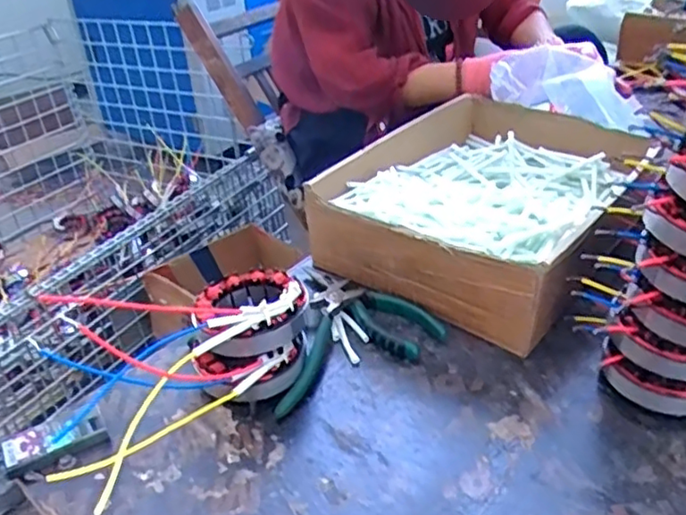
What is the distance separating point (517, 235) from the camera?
53.8cm

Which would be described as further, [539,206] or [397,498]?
[539,206]

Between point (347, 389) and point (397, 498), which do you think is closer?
point (397, 498)

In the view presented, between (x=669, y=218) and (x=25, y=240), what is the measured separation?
67.39 inches

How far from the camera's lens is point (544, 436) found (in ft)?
1.46

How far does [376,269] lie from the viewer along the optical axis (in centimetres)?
57.9

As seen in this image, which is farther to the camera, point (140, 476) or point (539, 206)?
point (539, 206)

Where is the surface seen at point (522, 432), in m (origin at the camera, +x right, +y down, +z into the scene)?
(0.128, 0.124, 0.449)

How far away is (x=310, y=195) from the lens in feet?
1.87

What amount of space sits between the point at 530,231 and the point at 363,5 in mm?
541

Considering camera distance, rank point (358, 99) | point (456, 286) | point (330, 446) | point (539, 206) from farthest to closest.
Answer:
1. point (358, 99)
2. point (539, 206)
3. point (456, 286)
4. point (330, 446)

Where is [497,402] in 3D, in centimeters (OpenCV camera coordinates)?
(11.5, 10.9, 47.2)

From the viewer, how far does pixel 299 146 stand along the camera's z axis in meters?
1.13

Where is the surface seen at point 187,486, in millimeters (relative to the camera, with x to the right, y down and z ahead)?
(-103, 152, 422)

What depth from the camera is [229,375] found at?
44.6 centimetres

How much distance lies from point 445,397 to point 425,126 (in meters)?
0.33

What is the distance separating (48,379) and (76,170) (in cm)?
94.2

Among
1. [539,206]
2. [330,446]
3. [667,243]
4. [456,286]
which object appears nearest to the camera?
[667,243]

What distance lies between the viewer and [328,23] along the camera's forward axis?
981 millimetres

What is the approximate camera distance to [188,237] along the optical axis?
49.47 inches

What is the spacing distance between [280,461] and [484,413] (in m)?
0.15

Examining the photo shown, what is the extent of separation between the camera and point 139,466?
0.43m

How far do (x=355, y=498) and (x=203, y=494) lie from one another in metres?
0.10
